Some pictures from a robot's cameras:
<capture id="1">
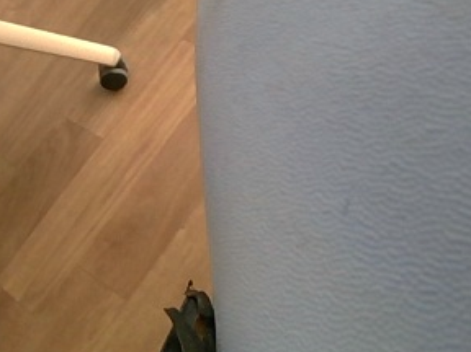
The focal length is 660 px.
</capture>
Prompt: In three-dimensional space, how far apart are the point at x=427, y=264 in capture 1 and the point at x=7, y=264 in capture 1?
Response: Around 984 millimetres.

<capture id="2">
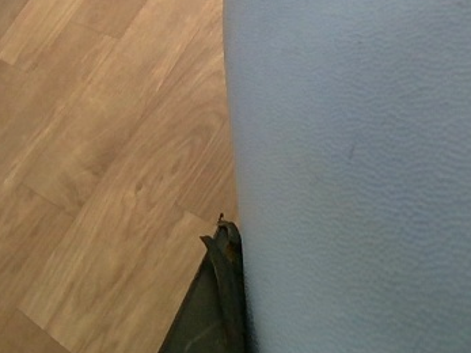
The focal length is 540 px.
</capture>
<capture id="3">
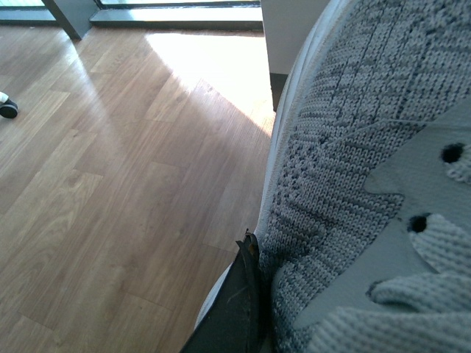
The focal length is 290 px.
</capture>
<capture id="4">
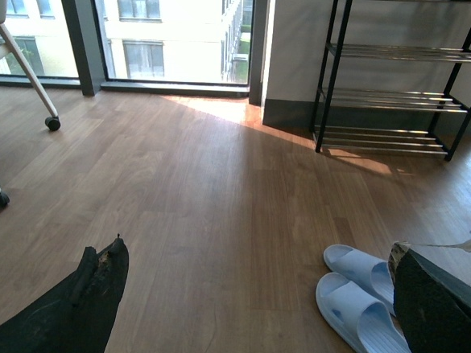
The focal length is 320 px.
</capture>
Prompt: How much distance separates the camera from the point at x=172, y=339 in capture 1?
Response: Around 74 millimetres.

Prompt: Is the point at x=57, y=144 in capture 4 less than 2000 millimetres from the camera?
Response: Yes.

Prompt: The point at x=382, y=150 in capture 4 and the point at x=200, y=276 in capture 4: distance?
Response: Around 880 millimetres.

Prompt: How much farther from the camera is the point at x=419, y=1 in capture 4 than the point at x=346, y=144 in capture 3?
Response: 969 millimetres.

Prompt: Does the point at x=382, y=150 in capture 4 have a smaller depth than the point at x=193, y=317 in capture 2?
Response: No.

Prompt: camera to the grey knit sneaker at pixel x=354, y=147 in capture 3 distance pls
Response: Around 72 millimetres.

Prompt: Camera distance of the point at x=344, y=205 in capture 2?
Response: Around 66 millimetres.

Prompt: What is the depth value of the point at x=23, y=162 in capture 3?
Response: Around 881 millimetres.

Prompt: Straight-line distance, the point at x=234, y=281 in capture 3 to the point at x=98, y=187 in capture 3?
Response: Around 770 millimetres.

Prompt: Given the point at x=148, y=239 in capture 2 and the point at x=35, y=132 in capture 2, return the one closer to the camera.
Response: The point at x=148, y=239 in capture 2.

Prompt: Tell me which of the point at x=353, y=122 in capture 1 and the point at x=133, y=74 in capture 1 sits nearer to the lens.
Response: The point at x=353, y=122 in capture 1.

